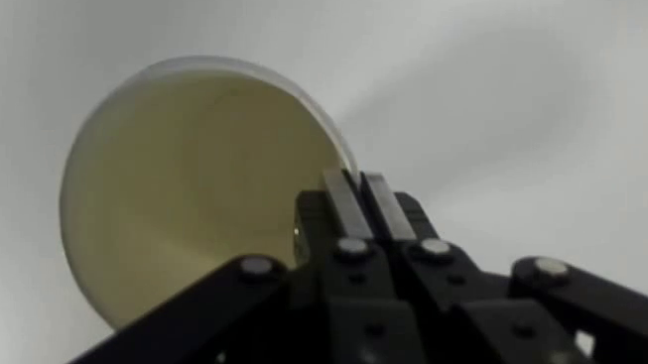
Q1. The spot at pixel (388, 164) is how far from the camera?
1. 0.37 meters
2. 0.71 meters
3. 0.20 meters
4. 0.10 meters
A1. 1.

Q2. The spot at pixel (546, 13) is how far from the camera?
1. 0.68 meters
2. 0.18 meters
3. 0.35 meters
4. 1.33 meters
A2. 3.

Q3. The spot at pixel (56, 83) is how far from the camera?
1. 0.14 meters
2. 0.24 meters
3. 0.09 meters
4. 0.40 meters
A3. 4.

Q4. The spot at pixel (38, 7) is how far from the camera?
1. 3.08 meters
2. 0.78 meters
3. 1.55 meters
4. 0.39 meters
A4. 4.

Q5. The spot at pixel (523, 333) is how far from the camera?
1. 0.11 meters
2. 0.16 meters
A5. 1.

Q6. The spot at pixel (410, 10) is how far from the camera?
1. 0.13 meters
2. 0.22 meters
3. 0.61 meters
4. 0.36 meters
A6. 4.

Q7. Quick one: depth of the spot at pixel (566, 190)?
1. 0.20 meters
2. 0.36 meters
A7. 2.

